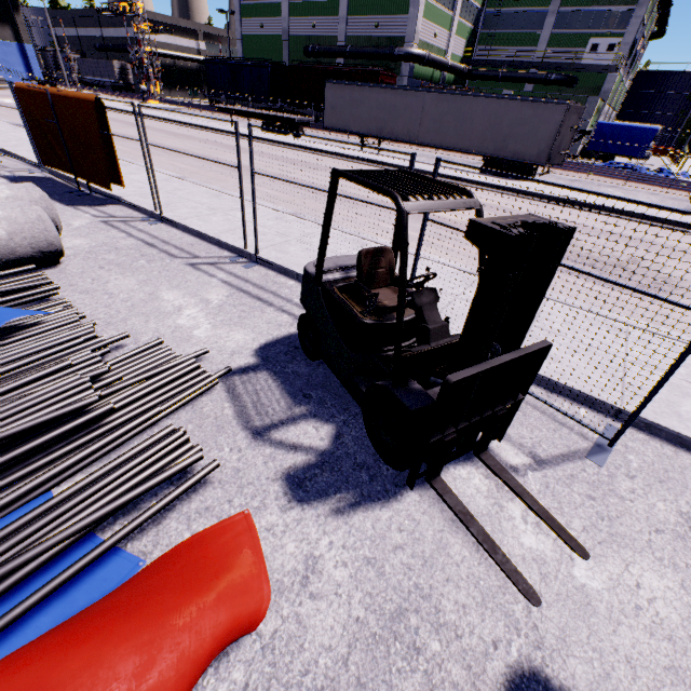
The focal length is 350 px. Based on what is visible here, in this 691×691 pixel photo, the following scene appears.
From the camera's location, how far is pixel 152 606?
1.88 meters

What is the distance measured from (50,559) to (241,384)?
2.06 metres

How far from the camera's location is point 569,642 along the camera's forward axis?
224 cm

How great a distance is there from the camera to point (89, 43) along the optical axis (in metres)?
61.8

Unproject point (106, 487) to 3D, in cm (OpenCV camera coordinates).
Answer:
(-178, 106, 258)

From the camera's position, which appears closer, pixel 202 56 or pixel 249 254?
pixel 249 254

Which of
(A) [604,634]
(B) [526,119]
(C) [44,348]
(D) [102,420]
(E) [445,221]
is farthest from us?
(B) [526,119]

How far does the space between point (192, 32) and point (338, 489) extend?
273 ft

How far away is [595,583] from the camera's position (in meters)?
2.55

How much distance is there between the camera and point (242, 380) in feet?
13.0

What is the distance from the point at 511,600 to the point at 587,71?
175ft

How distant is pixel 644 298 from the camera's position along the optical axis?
7.35 metres

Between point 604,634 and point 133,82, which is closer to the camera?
point 604,634

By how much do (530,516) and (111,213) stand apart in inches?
396

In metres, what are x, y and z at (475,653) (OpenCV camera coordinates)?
(0.81, 1.92, 2.15)

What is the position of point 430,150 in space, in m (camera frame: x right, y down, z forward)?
(6.59, -15.14, 26.84)

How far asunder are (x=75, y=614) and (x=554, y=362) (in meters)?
5.22

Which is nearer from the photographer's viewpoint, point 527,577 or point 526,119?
point 527,577

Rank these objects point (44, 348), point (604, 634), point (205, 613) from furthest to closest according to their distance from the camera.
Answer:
point (44, 348)
point (604, 634)
point (205, 613)

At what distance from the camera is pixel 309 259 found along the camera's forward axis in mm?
6691

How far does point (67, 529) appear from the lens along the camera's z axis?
226cm

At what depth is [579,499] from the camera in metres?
3.11

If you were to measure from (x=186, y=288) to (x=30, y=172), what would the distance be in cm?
981
